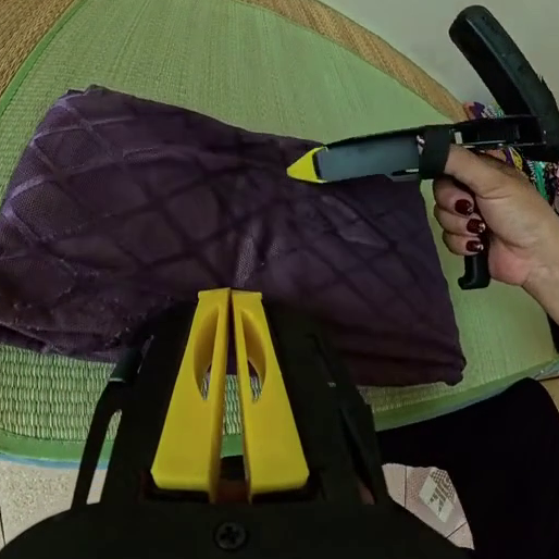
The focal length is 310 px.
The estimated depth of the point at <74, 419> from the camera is 20.1 centimeters.
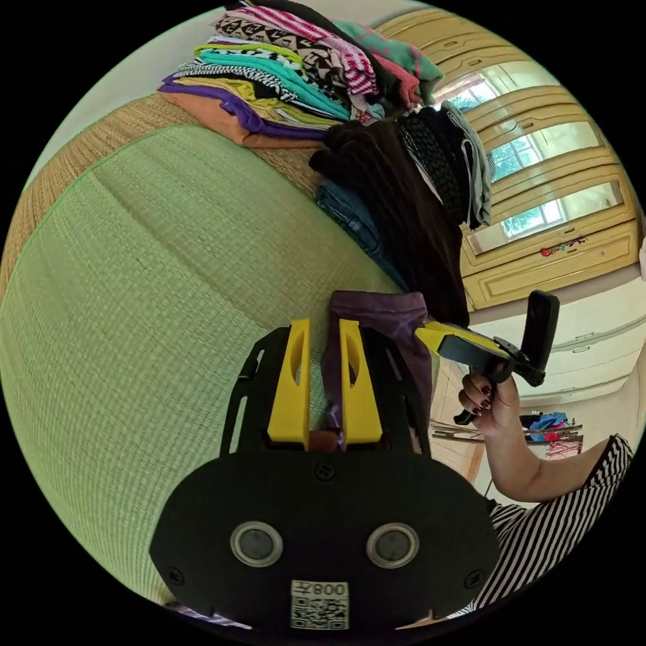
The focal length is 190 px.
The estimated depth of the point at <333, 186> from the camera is 27.4 centimeters.
